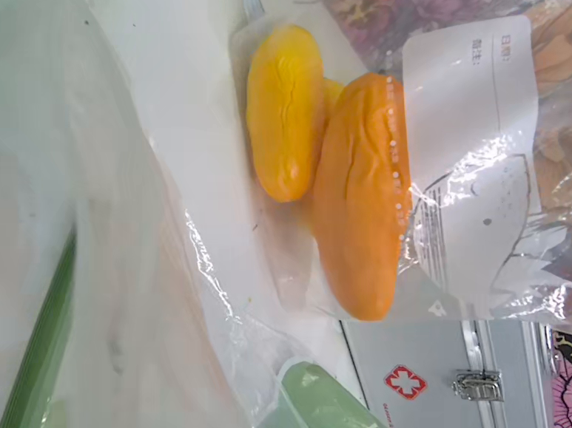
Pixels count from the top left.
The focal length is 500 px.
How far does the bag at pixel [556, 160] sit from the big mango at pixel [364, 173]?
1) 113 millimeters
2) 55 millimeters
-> 1)
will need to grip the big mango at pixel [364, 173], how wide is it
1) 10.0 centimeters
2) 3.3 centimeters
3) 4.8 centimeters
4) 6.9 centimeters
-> 4)
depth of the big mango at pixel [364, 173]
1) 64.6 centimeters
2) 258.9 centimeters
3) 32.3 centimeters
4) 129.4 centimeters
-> 3)
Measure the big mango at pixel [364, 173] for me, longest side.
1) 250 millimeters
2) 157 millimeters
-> 2)
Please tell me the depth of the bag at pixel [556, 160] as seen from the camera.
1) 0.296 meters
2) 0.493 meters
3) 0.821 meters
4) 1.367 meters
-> 1)
